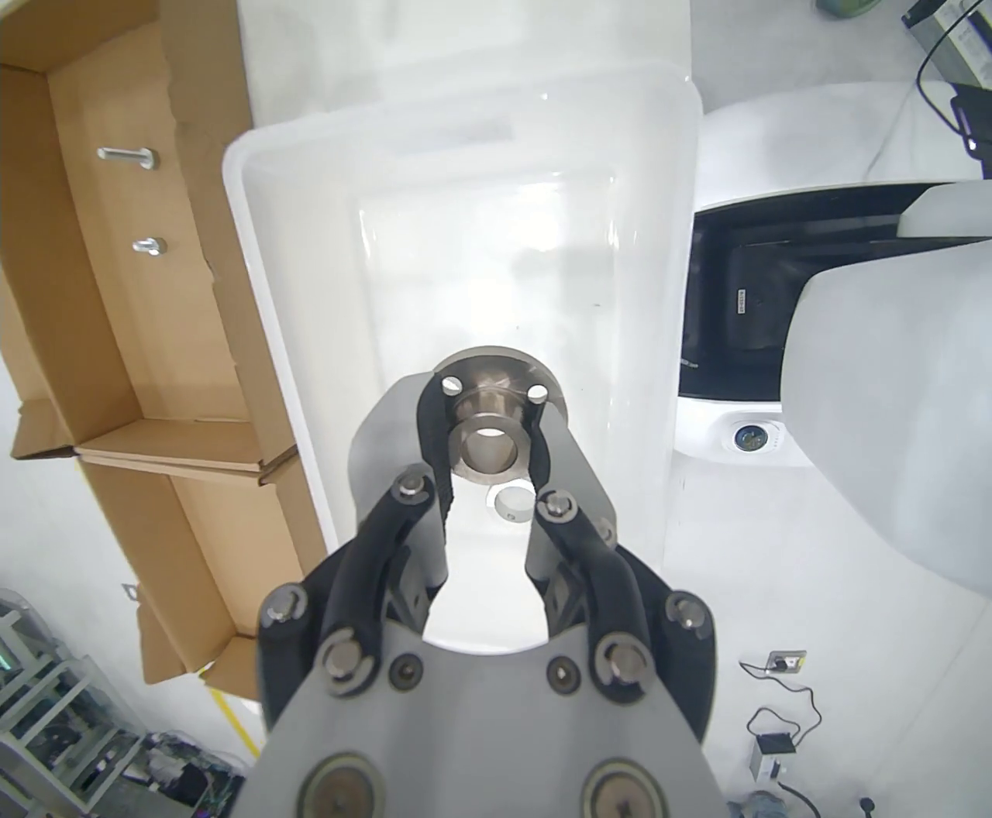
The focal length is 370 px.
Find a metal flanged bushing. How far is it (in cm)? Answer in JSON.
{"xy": [487, 404], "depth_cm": 12.5}
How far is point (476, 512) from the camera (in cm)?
31.4
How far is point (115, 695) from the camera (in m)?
2.449
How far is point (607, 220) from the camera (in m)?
0.219
